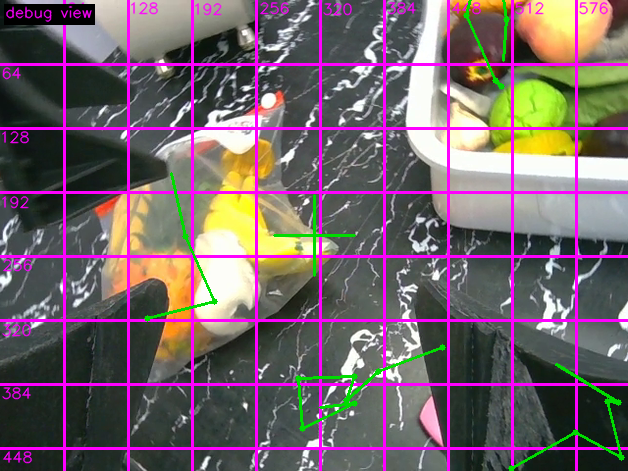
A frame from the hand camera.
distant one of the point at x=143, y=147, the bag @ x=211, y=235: The point at x=143, y=147.
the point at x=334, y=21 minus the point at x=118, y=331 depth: 48.7 centimetres.
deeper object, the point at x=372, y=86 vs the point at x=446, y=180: The point at x=372, y=86.
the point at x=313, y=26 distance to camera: 60.2 centimetres.
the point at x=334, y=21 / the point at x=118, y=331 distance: 59.1 centimetres.
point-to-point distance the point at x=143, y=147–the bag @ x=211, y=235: 27.7 centimetres.
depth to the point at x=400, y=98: 51.1 centimetres.
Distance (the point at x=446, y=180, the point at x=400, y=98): 20.6 centimetres.
